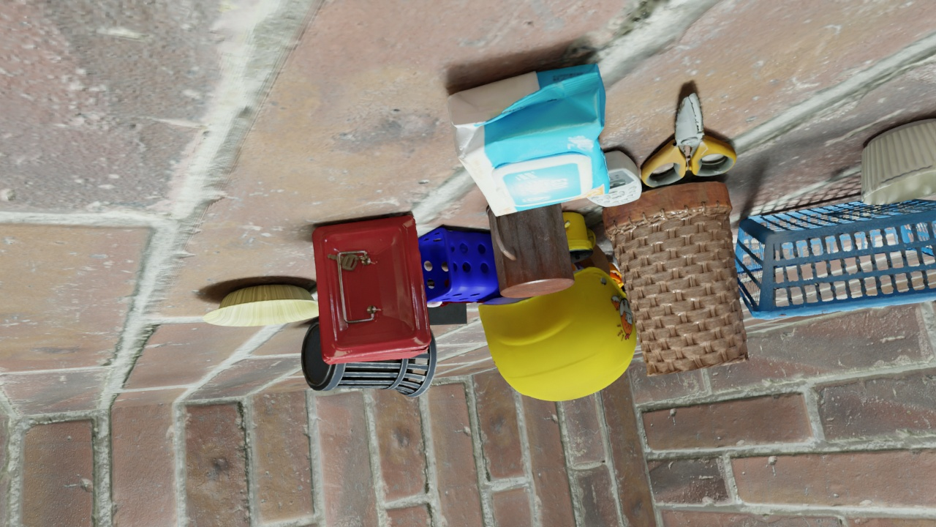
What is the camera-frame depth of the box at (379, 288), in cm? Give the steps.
Opposite edges: (361, 220), (379, 361)
True size parallel to the image plane ≈ 16.9 cm
Size in the image = √((379 − 361)² + (361 − 220)²) = 142 px
Focal length ≈ 670 px
Distance = focal length × true size ÷ size in the image = 670 × 16.9 ÷ 142 = 79.7 cm
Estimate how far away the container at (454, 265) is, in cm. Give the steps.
Opposite edges: (421, 265), (495, 265)
True size parallel to the image plane ≈ 9.7 cm
Size in the image = 495 − 421 = 74 px
Distance = focal length × true size ÷ size in the image = 670 × 9.7 ÷ 74 = 87.8 cm
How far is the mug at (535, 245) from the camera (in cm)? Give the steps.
Opposite edges: (526, 210), (539, 295)
True size parallel to the image plane ≈ 9.9 cm
Size in the image = √((539 − 526)² + (295 − 210)²) = 86 px
Distance = focal length × true size ÷ size in the image = 670 × 9.9 ÷ 86 = 77.1 cm
